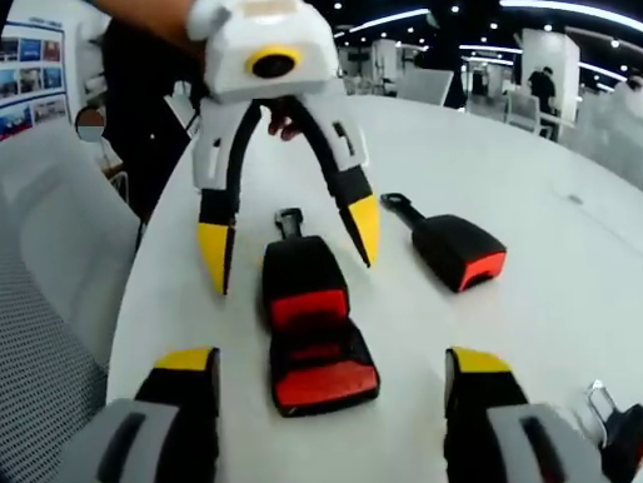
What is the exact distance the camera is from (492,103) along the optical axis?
4361mm

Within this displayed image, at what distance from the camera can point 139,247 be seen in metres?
0.249

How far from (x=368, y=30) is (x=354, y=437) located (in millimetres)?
6879

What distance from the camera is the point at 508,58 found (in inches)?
137.70

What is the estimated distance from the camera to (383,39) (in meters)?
4.756

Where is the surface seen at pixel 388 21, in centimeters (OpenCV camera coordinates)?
(155.0, -506.7, 438.6)

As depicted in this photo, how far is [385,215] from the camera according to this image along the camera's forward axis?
0.266m

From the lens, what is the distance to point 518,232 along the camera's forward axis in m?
0.224

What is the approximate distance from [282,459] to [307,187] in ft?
0.979

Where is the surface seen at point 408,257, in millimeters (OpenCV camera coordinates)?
(72, 13, 210)

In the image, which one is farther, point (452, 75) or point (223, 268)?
point (452, 75)

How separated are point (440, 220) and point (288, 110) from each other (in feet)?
0.488

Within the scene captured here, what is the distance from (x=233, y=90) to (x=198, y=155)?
0.171 feet

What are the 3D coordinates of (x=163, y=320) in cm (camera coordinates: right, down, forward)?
(-11.8, 6.0, 16.5)

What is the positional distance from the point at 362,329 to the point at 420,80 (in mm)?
1708

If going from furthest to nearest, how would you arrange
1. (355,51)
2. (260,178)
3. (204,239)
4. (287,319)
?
1. (355,51)
2. (260,178)
3. (204,239)
4. (287,319)

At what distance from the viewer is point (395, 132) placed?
1.946 feet

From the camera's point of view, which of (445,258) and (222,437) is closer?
(222,437)

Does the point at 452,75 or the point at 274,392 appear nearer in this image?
the point at 274,392

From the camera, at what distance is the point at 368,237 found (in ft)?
0.593

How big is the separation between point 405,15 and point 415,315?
21.582 ft

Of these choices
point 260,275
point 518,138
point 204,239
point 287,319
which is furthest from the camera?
point 518,138

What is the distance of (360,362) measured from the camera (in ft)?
0.357
